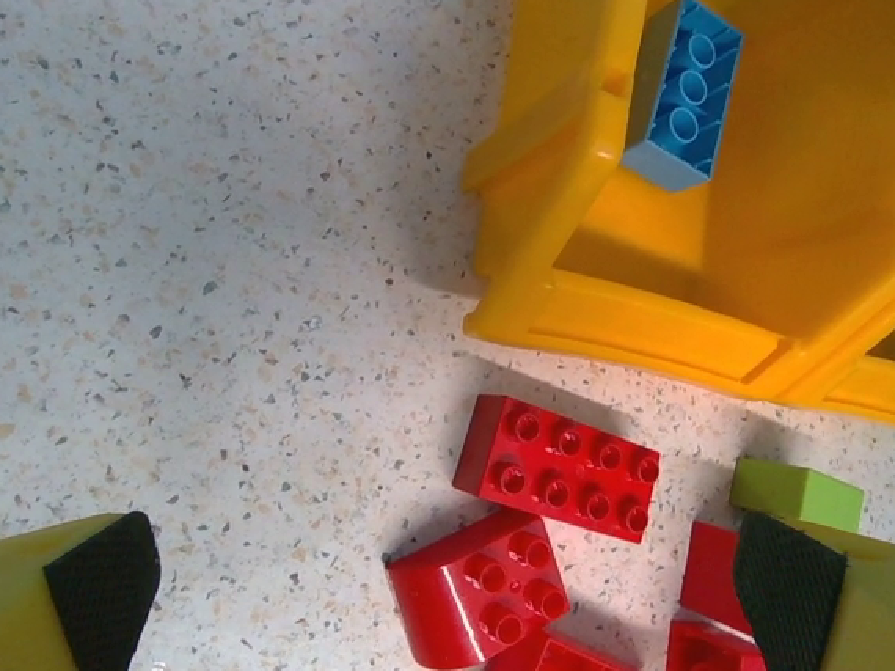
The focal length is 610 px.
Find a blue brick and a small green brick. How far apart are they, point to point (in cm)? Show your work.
Blue brick: at (686, 58), depth ≈ 22.2 cm
Small green brick: at (774, 489), depth ≈ 22.7 cm
Offset across the image ≈ 16.3 cm
Depth offset = 22.7 − 22.2 = 0.5 cm
Total distance = √(offset across the image² + depth offset²) = √(16.3² + 0.5²) = 16.3 cm
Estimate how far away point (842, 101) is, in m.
0.202
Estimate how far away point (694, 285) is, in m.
0.241
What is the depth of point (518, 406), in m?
0.188
